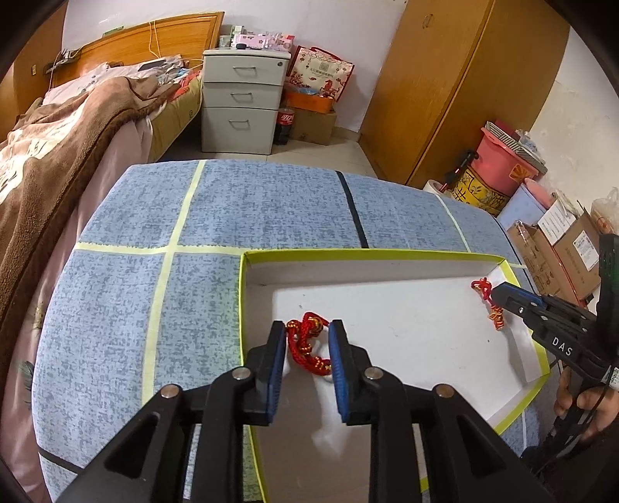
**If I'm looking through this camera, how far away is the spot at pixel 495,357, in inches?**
6.3

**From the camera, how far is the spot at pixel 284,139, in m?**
1.262

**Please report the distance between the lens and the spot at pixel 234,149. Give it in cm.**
112.7

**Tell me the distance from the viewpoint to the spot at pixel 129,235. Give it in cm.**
15.4

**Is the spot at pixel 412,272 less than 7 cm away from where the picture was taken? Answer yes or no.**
no

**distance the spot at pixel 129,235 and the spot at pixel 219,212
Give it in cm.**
8.1

